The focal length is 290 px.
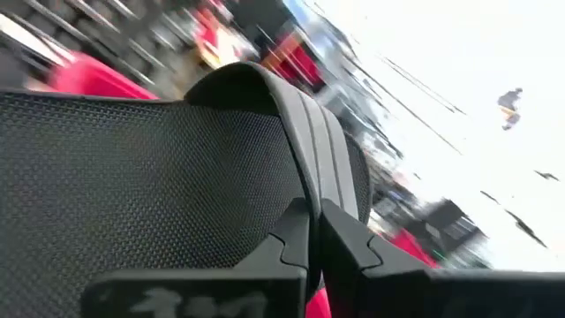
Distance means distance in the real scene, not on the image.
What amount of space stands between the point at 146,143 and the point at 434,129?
398.6 centimetres

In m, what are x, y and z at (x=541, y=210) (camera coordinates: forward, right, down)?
(2.748, 2.506, 0.487)

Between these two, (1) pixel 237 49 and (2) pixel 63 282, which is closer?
(2) pixel 63 282

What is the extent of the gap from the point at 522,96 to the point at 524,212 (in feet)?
4.23

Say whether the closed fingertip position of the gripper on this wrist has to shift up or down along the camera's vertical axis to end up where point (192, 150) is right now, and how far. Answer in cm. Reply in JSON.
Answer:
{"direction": "up", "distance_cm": 2.3}

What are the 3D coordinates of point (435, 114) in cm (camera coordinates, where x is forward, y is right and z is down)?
(361.8, 193.4, -58.8)

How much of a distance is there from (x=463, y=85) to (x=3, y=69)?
4092mm

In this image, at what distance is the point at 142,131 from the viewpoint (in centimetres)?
12.3

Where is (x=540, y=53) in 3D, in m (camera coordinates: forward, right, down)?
(3.049, 2.767, -1.154)

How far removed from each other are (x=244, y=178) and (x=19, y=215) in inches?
3.36

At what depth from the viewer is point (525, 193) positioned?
113.23 inches

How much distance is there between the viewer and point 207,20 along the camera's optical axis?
2290 mm

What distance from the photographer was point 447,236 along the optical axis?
117.45 inches

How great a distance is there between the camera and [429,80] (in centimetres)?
369.4

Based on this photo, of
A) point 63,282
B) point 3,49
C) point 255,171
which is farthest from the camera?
point 3,49

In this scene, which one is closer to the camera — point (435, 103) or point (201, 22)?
point (201, 22)

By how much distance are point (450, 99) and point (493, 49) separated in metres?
0.70

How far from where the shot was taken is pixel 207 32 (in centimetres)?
242.0

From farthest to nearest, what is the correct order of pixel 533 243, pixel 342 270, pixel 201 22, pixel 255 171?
1. pixel 533 243
2. pixel 201 22
3. pixel 255 171
4. pixel 342 270

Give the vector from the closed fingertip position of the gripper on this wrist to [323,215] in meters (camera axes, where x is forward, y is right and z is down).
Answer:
(-0.022, 0.002, -0.002)

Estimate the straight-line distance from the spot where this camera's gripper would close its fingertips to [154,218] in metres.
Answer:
0.07

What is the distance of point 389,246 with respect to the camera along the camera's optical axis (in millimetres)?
67

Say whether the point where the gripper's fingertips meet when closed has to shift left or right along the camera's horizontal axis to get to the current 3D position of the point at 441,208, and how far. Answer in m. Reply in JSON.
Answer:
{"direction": "right", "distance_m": 1.739}

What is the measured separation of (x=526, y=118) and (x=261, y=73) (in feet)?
13.18

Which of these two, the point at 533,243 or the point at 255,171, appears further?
the point at 533,243

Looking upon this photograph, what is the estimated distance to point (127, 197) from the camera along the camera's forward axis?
0.12 m

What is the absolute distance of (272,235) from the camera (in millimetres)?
73
